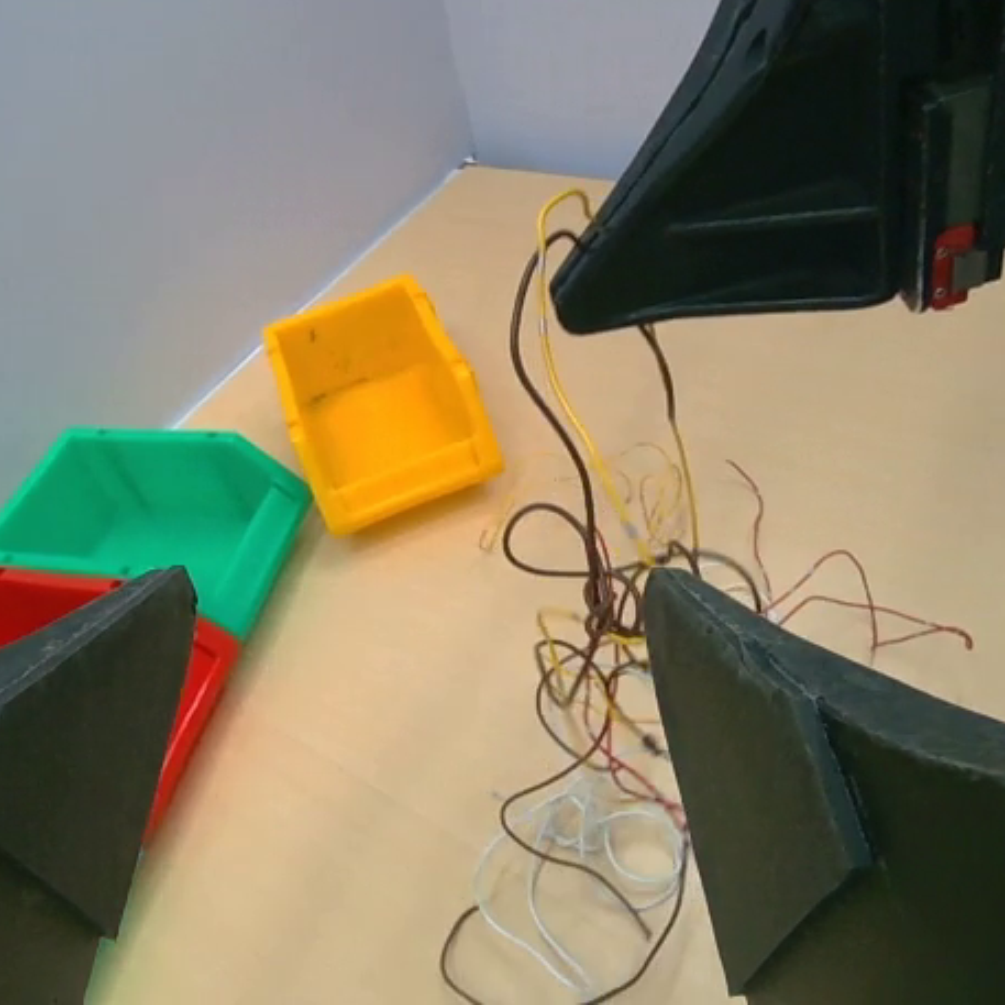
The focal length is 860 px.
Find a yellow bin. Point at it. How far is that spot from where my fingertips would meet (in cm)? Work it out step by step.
Where the fingertips would meet: at (416, 583), depth ≈ 14.9 cm
Yellow bin: at (383, 410), depth ≈ 65.7 cm
Forward = object depth - fingertip depth = 65.7 - 14.9 = 50.8 cm
Right of the fingertips ≈ -4.5 cm
Down from the fingertips ≈ -7.7 cm
Distance = √(forward² + right² + down²) = √(50.8² + (-4.5)² + (-7.7)²) = 51.6 cm
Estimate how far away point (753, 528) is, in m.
0.509
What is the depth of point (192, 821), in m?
0.460
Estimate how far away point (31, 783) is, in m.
0.094
